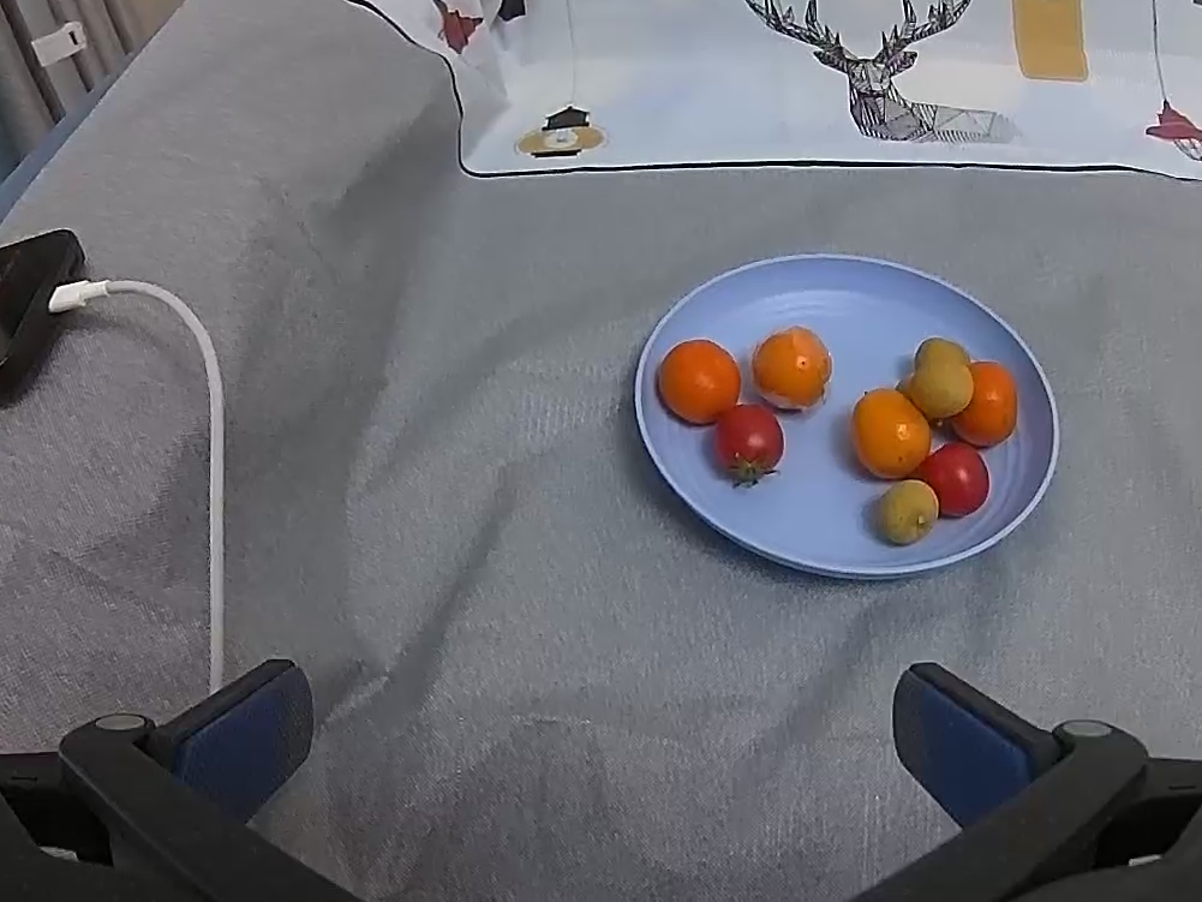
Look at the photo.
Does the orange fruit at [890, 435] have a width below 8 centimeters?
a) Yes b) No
a) Yes
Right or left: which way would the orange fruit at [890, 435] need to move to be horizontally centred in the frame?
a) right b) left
b) left
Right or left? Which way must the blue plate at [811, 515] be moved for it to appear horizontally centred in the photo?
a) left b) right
a) left
